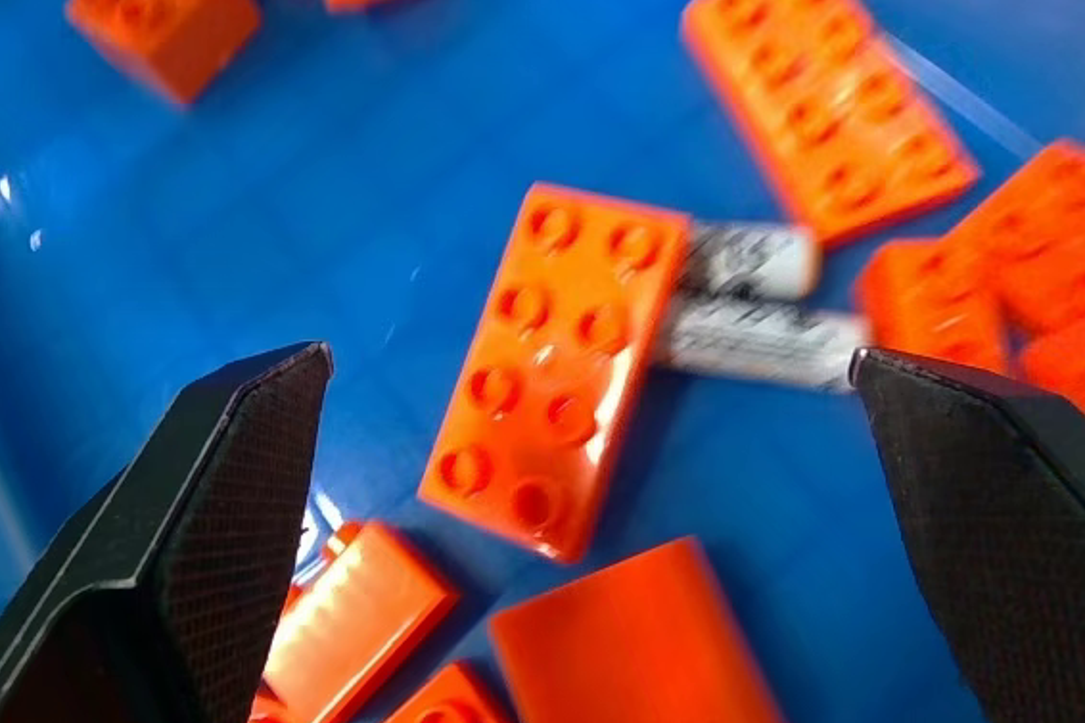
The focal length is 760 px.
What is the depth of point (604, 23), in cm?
17.3
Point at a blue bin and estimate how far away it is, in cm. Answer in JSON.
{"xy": [92, 242], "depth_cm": 17.1}
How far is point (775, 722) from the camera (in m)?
0.11
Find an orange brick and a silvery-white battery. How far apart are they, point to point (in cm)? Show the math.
Orange brick: at (531, 434), depth ≈ 12.7 cm
Silvery-white battery: at (714, 336), depth ≈ 13.2 cm
Offset in the image plane ≈ 3.6 cm
Depth offset = 13.2 - 12.7 = 0.5 cm
Straight-line distance = √(offset in the image plane² + depth offset²) = √(3.6² + 0.5²) = 3.6 cm
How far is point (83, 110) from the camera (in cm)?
18.4
